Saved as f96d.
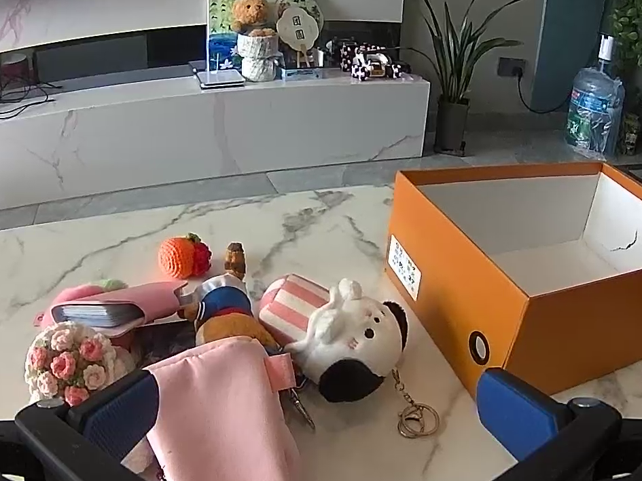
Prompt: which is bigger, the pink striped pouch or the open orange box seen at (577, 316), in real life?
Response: the open orange box

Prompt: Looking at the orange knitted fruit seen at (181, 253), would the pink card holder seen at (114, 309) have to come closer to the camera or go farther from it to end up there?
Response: farther

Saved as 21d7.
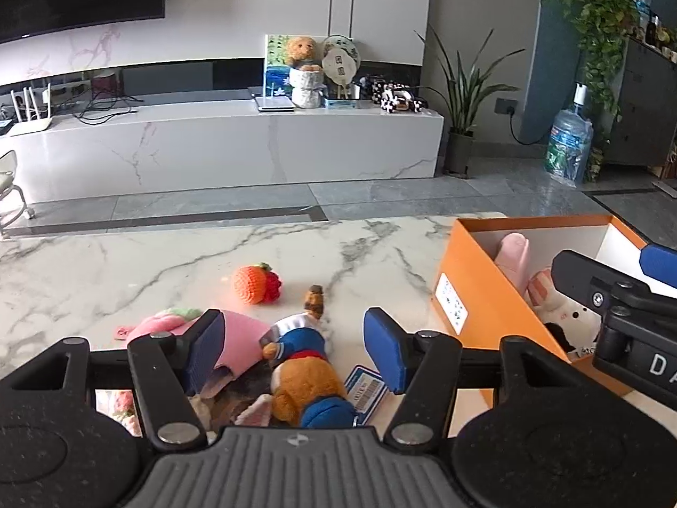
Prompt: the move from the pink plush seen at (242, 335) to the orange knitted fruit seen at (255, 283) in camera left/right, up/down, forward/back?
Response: right by 0.1 centimeters, up by 3.0 centimeters and forward by 10.3 centimeters

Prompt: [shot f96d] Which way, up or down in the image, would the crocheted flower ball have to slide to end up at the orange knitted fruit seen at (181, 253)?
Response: up

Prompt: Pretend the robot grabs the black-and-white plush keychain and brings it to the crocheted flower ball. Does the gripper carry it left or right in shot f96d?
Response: left

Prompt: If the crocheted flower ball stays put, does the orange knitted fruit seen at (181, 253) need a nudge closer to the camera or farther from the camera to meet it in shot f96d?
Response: closer

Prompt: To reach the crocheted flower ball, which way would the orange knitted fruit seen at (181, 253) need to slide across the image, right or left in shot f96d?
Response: left

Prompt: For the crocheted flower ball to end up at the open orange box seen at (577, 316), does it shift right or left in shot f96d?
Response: right

